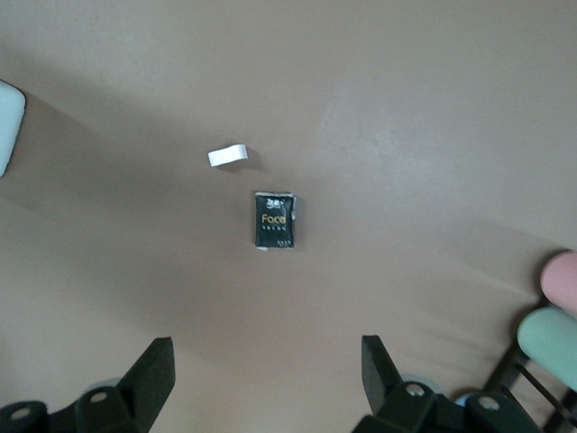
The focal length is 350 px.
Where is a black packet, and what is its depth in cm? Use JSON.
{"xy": [275, 207], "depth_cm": 46.2}
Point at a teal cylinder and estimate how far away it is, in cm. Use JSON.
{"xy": [547, 331], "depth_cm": 43.2}
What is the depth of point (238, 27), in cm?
45.6
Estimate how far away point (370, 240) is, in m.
0.487
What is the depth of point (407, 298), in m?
0.495
